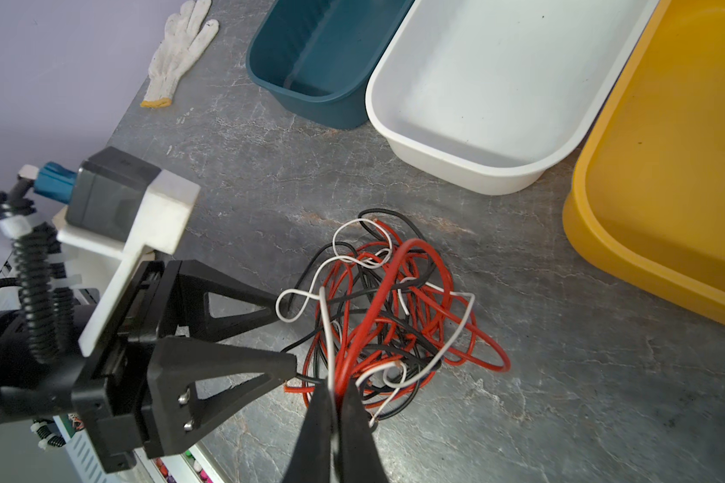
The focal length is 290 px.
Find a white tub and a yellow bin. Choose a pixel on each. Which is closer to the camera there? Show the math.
White tub: at (499, 69), depth ~ 28.1 cm
Yellow bin: at (654, 202), depth ~ 21.1 cm
Depths: 21.1 < 28.1
Answer: yellow bin
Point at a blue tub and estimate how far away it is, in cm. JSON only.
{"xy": [324, 35], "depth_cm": 37.9}
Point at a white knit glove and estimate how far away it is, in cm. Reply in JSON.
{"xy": [186, 42], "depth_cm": 49.4}
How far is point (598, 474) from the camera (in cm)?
18.9
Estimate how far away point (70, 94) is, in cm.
49.1
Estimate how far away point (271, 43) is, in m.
0.35
